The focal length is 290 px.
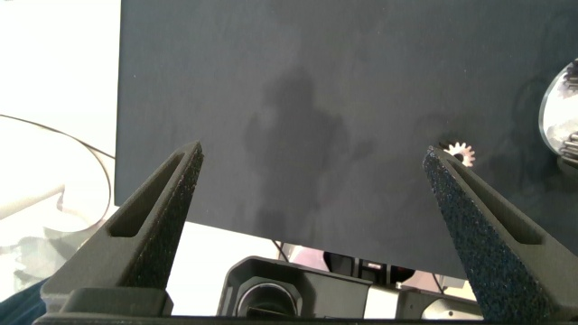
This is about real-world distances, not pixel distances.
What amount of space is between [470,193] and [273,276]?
0.416m

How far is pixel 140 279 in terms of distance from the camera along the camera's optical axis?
0.072m

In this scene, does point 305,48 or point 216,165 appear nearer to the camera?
point 305,48

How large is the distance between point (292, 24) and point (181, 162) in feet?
0.943

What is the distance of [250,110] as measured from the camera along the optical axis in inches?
14.55

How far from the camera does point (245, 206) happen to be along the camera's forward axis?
407mm

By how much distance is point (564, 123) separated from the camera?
351mm

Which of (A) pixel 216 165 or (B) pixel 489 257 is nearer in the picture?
(B) pixel 489 257

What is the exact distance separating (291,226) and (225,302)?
0.559ft

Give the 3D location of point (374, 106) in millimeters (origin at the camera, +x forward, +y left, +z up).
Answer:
(361, -105, 69)

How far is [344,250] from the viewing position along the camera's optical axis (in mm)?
419

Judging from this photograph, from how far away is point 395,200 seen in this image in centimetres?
39.4

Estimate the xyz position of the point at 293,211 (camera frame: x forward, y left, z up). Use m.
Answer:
(0.406, -0.007, -0.069)

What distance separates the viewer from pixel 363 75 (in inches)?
13.84

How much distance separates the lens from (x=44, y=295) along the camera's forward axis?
6.1cm

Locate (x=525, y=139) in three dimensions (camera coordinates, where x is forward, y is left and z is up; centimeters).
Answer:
(36.3, -29.6, 2.8)

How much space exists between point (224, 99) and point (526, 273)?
0.344 metres

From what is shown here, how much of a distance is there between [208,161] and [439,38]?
0.320 m

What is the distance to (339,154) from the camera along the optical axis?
0.380 metres

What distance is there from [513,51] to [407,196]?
0.209 metres

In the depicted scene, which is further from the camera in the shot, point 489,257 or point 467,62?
point 467,62
